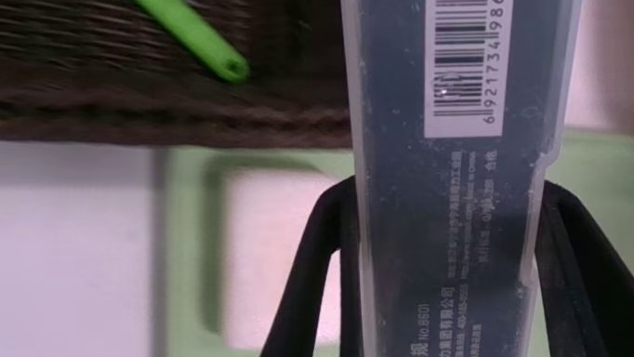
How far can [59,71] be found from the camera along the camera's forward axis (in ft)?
0.930

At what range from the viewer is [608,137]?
38.1 centimetres

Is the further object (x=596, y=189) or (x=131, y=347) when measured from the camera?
(x=596, y=189)

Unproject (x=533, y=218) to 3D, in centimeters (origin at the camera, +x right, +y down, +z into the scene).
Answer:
(4.0, 0.7, 10.8)

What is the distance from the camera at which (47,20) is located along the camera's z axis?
0.962 feet

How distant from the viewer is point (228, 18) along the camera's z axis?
31.6cm

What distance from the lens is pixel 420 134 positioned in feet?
0.329

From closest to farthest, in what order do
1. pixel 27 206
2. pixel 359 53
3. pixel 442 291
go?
pixel 359 53, pixel 442 291, pixel 27 206

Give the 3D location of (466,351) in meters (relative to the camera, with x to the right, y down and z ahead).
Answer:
(0.033, 0.038, 0.126)

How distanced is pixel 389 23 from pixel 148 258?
239 mm

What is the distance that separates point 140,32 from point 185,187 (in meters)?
0.077

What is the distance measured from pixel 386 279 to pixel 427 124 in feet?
0.113

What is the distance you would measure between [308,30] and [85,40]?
10.7cm

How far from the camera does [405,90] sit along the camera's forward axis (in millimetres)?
96

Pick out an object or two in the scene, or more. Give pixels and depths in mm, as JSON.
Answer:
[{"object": "barcode label", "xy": [461, 24], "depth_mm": 90}, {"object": "green handle", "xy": [165, 5], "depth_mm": 296}]

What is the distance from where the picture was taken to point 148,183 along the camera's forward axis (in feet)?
1.004

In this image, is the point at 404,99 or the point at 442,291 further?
the point at 442,291

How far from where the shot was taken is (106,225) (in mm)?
299
